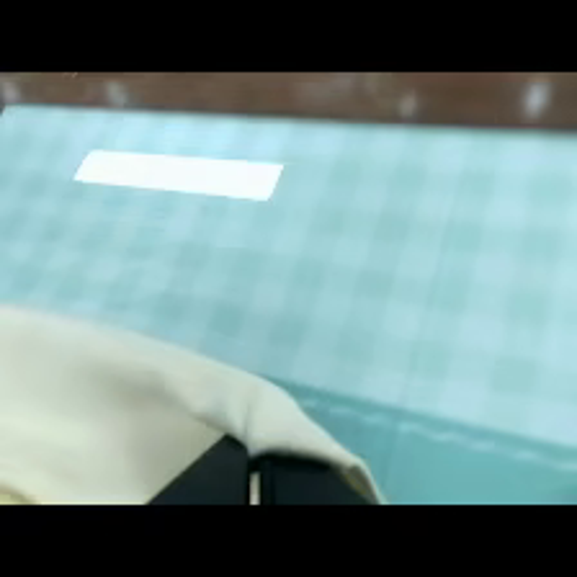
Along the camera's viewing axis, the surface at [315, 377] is 624 mm out.
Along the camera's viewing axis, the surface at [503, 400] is 558 mm out.
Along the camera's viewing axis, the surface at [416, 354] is 603 mm out.
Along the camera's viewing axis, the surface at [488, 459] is 537 mm out.
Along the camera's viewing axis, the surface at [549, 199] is 645 mm out.
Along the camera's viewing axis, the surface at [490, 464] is 535 mm out.
